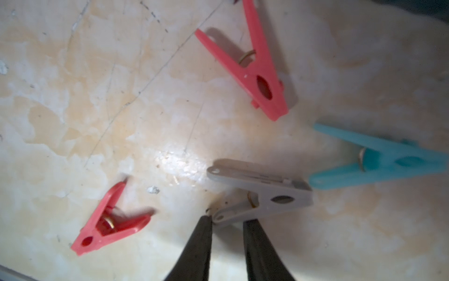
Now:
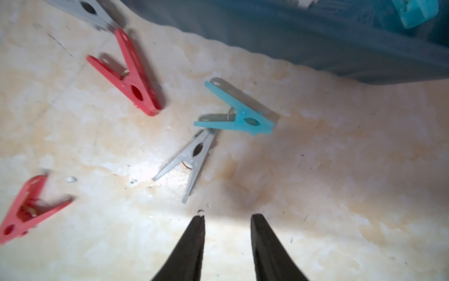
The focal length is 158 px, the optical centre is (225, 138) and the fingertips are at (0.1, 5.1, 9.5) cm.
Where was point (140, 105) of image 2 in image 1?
[264, 104]
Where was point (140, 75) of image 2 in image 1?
[271, 60]
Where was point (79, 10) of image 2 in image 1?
out of view
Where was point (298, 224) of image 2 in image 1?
out of view
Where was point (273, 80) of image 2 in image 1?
out of view
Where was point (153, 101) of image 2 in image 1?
[284, 100]
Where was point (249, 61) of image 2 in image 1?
[437, 41]
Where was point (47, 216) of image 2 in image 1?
[126, 233]
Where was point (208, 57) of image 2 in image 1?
[368, 35]
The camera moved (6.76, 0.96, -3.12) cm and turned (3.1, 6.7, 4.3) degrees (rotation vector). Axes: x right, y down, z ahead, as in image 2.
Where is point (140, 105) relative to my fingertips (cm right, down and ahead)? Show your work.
In image 1: (264, 104)
Lens distortion: small
Without the rotation = (264, 104) rotated by (-3.1, -6.7, -4.3) degrees = (242, 111)
Shift in x = 242 − 140 = 102 px
Pixels from centre = 242 − 225 = 17 px
Depth = (focal length × move right − pixels from centre × move ahead) ÷ shift = (158 × 6.76 − 17 × (-3.12)) ÷ 102 = (1068.08 − (-53.04)) ÷ 102 = 1121.12 ÷ 102 = 11.0 cm
Right of the camera ≈ -6.0 cm
Down from the camera ≈ -2.1 cm
From the fingertips = (right, down, depth) − fingertips = (-6.0, -2.1, 11.0) − (0.1, 5.1, 9.5) = (-6.1, -7.2, 1.5) cm
Between the fingers? no
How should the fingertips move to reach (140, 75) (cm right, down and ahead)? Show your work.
In image 1: (271, 60)
Lens distortion: small
Without the rotation = (271, 60) rotated by (-3.1, -6.7, -4.3) degrees = (245, 70)
Shift in x = 245 − 140 = 105 px
Pixels from centre = 245 − 225 = 20 px
Depth = (focal length × move right − pixels from centre × move ahead) ÷ shift = (158 × 6.76 − 20 × (-3.12)) ÷ 105 = (1068.08 − (-62.4)) ÷ 105 = 1130.48 ÷ 105 = 10.8 cm
Right of the camera ≈ -5.9 cm
Down from the camera ≈ -4.1 cm
From the fingertips = (right, down, depth) − fingertips = (-5.9, -4.1, 10.8) − (0.1, 5.1, 9.5) = (-6.0, -9.2, 1.3) cm
Between the fingers? no
